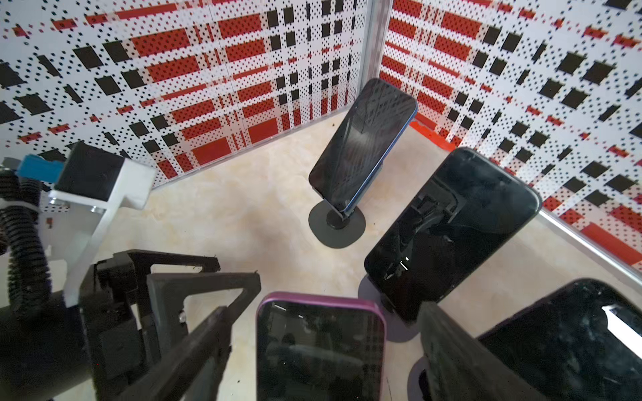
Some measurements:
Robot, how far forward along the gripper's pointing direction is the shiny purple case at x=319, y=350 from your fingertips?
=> Approx. 1.1 cm
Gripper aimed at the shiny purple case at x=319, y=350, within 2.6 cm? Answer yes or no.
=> No
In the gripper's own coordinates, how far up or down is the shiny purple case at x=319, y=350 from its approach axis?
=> 3.6 cm down
